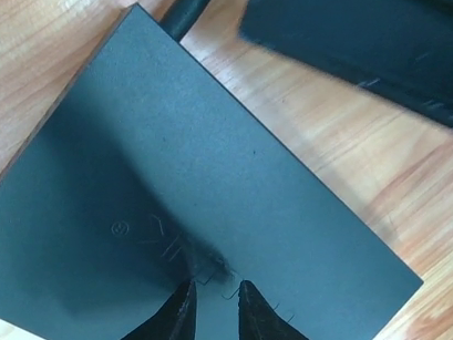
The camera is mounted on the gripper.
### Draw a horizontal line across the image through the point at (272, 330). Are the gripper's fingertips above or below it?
Above.

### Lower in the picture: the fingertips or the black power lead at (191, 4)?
The fingertips.

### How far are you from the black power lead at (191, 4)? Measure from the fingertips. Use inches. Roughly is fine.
About 4 inches.

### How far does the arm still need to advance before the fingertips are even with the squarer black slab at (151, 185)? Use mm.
About 14 millimetres.

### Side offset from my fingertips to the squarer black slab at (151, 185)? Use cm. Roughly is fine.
Left 2 centimetres.

